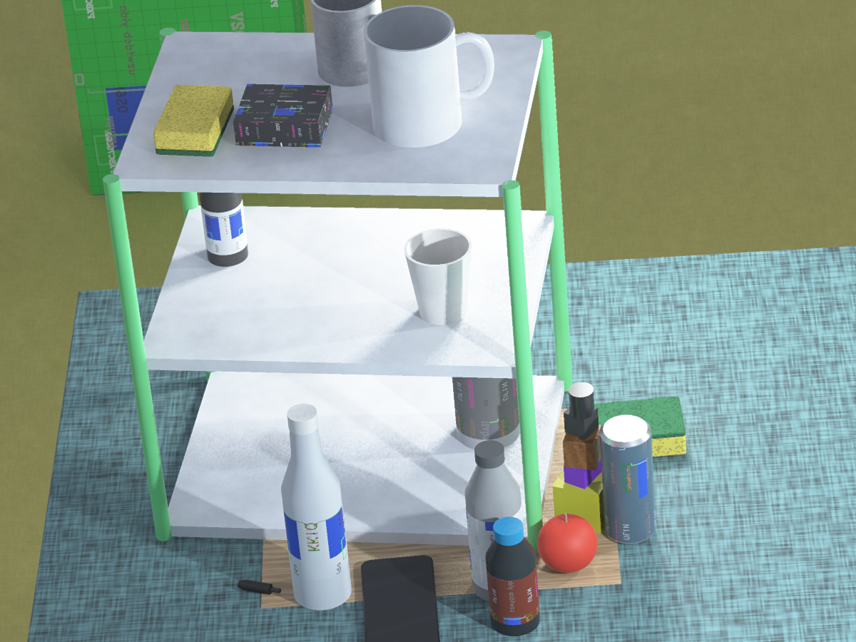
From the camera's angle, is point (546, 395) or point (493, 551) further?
point (546, 395)

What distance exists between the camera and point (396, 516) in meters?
3.720

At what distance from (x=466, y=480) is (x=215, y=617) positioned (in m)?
0.320

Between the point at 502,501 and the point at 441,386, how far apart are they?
0.379 meters

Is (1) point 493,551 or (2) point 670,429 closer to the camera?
(1) point 493,551

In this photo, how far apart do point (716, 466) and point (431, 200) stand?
7.215 feet

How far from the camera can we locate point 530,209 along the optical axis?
587.7cm

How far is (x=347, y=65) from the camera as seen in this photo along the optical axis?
357.8 centimetres

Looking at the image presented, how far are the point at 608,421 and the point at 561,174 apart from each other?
92.76 inches

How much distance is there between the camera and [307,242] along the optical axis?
3.760 m

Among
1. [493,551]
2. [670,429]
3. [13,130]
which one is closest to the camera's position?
[493,551]

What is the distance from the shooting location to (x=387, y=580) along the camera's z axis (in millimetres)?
3644

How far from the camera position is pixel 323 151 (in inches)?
137.63

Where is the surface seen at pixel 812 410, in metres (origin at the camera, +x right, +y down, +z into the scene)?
(0.417, 0.097, 3.842)

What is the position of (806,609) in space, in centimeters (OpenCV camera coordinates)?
(38.2, 29.2, 357.2)

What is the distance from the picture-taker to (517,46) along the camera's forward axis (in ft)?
11.920

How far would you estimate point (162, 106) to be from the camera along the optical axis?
358.8 cm
